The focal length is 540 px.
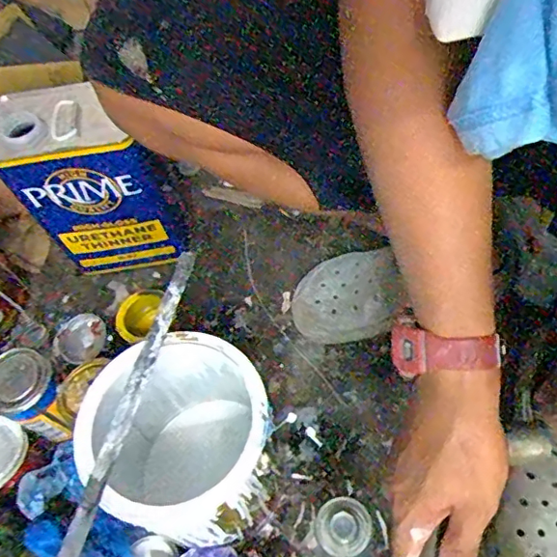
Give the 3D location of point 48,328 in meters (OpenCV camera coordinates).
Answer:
(-0.311, 0.068, 0.760)

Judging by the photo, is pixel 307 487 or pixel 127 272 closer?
pixel 307 487

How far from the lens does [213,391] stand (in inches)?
25.71

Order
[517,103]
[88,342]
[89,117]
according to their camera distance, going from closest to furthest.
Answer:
[517,103], [89,117], [88,342]

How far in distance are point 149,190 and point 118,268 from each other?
176 millimetres

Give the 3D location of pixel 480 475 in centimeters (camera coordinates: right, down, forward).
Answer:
(13.0, 12.6, 34.8)

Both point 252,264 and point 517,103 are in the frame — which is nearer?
point 517,103

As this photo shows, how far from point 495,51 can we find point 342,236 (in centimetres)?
50.7

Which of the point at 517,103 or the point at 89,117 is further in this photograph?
the point at 89,117

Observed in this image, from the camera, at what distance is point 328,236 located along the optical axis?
0.750 m

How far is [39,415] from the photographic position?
0.613 metres

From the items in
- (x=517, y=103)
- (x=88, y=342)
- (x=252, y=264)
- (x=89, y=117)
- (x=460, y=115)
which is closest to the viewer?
(x=517, y=103)

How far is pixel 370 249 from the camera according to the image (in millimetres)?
727

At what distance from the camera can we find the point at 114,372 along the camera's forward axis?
502mm

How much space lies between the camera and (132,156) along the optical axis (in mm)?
612

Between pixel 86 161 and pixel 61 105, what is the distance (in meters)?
0.073

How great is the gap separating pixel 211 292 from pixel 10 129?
310 millimetres

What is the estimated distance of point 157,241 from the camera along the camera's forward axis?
0.739 m

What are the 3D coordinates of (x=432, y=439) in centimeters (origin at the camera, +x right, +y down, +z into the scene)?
(10.2, 10.6, 35.8)

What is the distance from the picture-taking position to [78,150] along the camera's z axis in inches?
23.16

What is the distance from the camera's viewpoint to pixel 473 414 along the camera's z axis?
351 mm

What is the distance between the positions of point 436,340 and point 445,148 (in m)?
0.124

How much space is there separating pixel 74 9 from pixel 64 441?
29.13 inches
